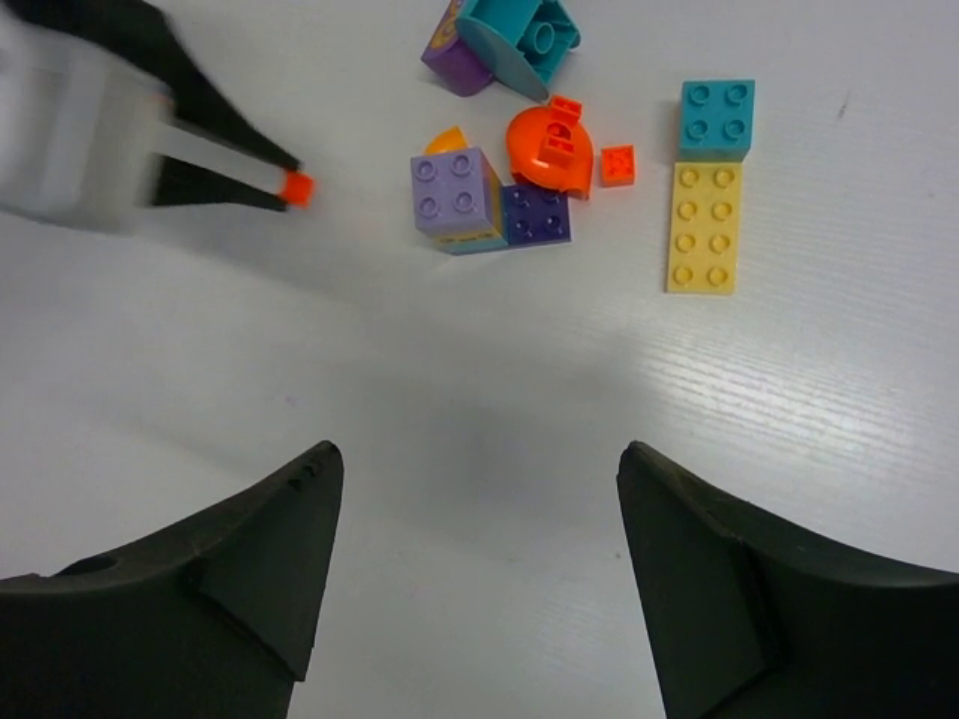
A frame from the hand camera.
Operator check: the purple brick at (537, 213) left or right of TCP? right
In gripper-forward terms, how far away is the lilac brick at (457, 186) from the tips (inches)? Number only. 5.6
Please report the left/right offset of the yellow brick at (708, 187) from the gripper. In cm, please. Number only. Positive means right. 11.1
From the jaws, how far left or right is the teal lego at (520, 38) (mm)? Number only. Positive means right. 19
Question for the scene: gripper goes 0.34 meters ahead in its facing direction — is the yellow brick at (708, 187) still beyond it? nope
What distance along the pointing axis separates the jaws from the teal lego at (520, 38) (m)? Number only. 0.209
